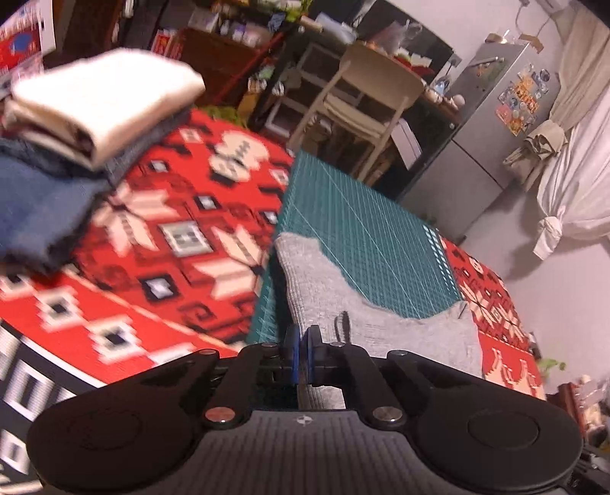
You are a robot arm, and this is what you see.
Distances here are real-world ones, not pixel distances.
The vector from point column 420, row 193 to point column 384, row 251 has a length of 134.2 centimeters.
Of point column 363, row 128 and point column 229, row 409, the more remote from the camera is point column 363, row 128.
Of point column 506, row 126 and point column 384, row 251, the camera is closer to point column 384, row 251.
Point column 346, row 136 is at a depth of 146.8 centimeters.
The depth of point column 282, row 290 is 22.7 centimeters.
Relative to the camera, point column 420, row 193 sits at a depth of 150.1 centimeters.
